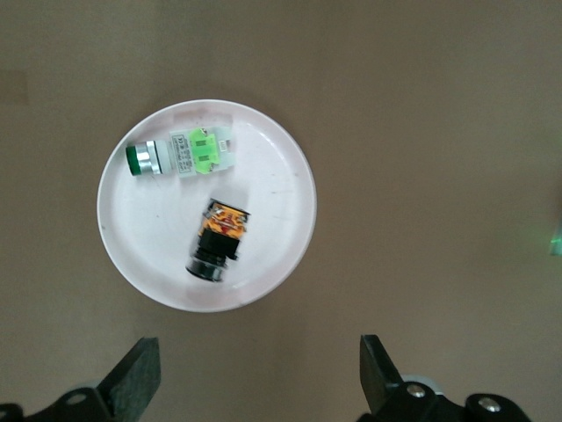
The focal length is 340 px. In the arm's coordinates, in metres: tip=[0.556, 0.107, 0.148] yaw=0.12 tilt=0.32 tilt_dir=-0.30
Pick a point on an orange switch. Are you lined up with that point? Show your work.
Orange switch: pixel (220, 240)
Where the gripper would land: (225, 256)
Offset right in the image ~ -0.003 m
Offset up in the image ~ 0.014 m
Image right, in the arm's axes = (cos(yaw), sin(yaw)) = (cos(0.12), sin(0.12)) = (0.993, 0.120)
Image up, in the arm's axes = (-sin(yaw), cos(yaw)) = (-0.120, 0.993)
Move = offset right * image right + offset up * image up = -0.003 * (0.993, 0.120) + 0.014 * (-0.120, 0.993) = (-0.005, 0.014) m
New position = tip + move = (0.556, 0.107) + (-0.005, 0.014) = (0.551, 0.121) m
Length of the move = sqrt((-0.005)**2 + 0.014**2) = 0.015 m
Lined up (within 0.02 m)? 0.015 < 0.02, so yes
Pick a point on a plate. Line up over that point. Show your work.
Plate: pixel (277, 207)
Where the gripper would land: (225, 256)
Offset right in the image ~ 0.055 m
Offset up in the image ~ 0.033 m
Image right, in the arm's axes = (cos(yaw), sin(yaw)) = (cos(0.12), sin(0.12)) = (0.993, 0.120)
Image up, in the arm's axes = (-sin(yaw), cos(yaw)) = (-0.120, 0.993)
Move = offset right * image right + offset up * image up = 0.055 * (0.993, 0.120) + 0.033 * (-0.120, 0.993) = (0.051, 0.039) m
New position = tip + move = (0.556, 0.107) + (0.051, 0.039) = (0.607, 0.146) m
Length of the move = sqrt(0.051**2 + 0.039**2) = 0.064 m
Lined up before moving (within 0.02 m)? 0.064 >= 0.02, so no
